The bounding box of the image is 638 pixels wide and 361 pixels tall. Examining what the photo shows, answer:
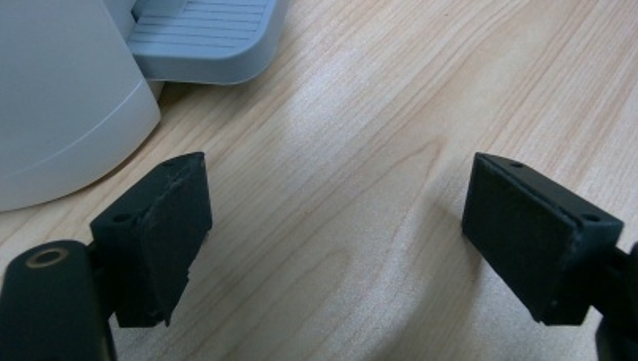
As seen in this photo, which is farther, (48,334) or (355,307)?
(355,307)

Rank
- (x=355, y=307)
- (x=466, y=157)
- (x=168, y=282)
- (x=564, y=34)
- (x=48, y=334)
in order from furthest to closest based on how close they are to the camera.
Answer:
(x=564, y=34), (x=466, y=157), (x=355, y=307), (x=168, y=282), (x=48, y=334)

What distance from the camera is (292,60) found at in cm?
13.1

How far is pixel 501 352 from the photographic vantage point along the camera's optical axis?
0.293 ft

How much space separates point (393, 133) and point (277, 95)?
43 mm

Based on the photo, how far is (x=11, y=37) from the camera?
6.5 cm

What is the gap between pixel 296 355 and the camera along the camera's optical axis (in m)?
0.088

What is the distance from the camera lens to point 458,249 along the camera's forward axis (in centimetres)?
10.1

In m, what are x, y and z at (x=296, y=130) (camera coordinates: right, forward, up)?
(-0.008, 0.117, 0.017)

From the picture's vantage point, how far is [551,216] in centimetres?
6.3

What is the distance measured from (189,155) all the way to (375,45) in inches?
3.44

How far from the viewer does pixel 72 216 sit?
103 millimetres

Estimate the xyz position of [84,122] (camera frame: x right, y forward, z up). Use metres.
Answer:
(-0.060, 0.087, 0.015)

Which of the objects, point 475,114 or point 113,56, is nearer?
point 113,56

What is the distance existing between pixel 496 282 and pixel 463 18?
4.21 inches

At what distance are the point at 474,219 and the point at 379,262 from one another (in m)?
0.029

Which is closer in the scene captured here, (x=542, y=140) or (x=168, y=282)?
(x=168, y=282)

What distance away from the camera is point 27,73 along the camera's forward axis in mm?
71

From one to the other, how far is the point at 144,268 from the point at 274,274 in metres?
0.041

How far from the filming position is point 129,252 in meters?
0.061

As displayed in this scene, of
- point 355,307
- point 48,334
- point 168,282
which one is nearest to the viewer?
point 48,334

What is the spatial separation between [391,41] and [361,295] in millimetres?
97

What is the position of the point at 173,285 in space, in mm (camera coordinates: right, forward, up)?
(-31, 71, -22)
